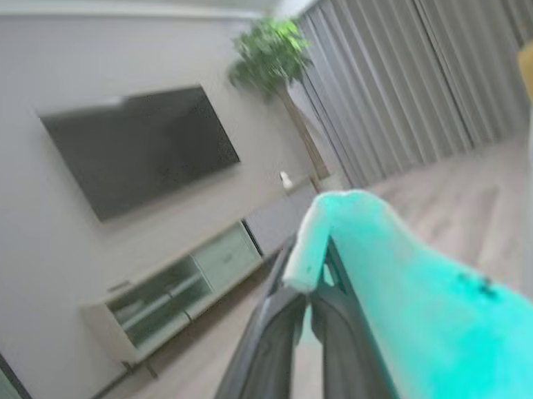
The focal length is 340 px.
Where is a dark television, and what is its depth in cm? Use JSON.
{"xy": [139, 149], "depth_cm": 223.1}
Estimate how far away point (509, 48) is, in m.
2.763
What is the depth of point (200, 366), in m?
1.630
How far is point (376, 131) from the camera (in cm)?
365.0
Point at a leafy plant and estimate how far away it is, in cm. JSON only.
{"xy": [270, 58], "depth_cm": 301.1}
